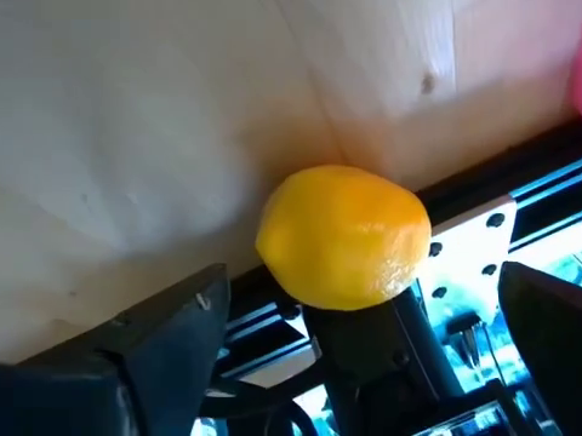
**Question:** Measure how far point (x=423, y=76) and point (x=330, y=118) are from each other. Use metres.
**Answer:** 0.033

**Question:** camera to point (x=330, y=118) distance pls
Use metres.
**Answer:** 0.130

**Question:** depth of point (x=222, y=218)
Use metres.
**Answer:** 0.152

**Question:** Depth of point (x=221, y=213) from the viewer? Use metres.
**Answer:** 0.150

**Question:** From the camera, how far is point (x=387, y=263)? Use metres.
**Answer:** 0.128

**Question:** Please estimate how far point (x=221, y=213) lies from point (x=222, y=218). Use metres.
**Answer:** 0.003

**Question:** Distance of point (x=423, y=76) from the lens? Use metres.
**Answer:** 0.126

